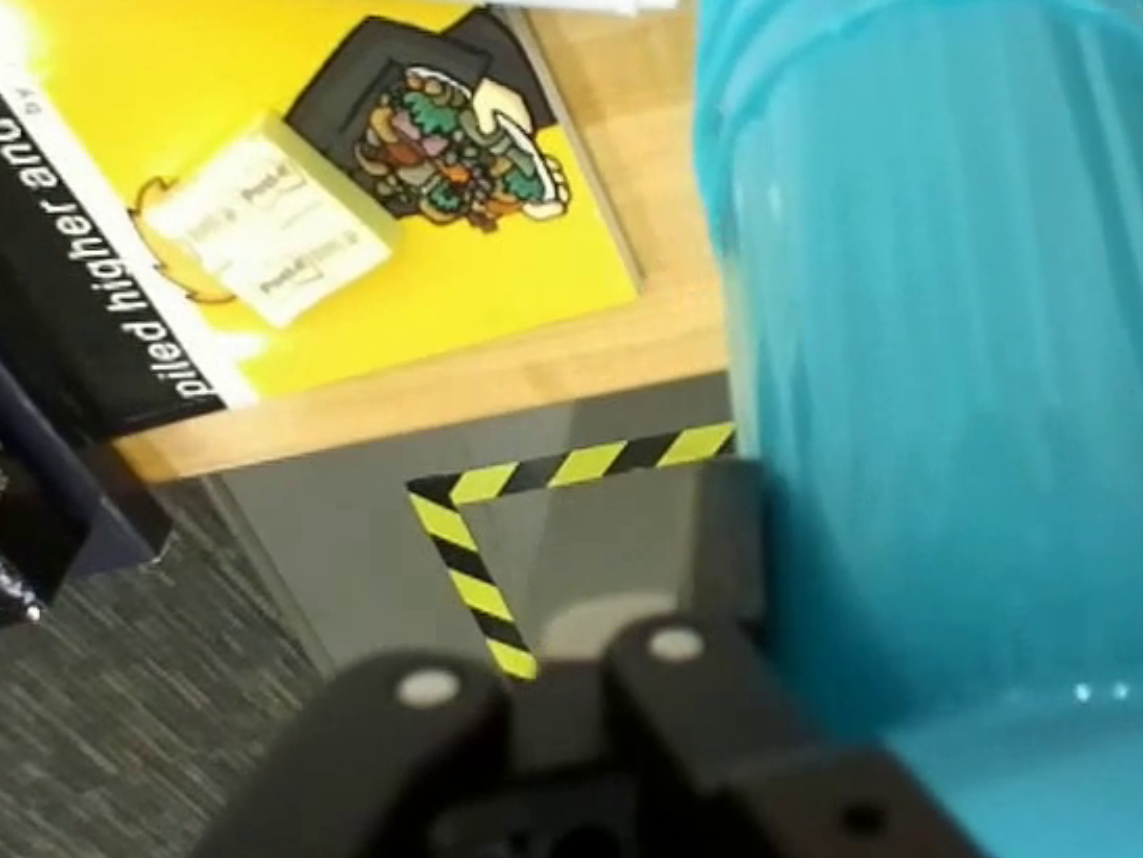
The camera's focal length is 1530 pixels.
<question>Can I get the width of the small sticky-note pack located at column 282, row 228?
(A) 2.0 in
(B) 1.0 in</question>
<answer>A</answer>
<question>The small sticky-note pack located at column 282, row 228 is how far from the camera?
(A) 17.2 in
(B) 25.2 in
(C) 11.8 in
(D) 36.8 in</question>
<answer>A</answer>
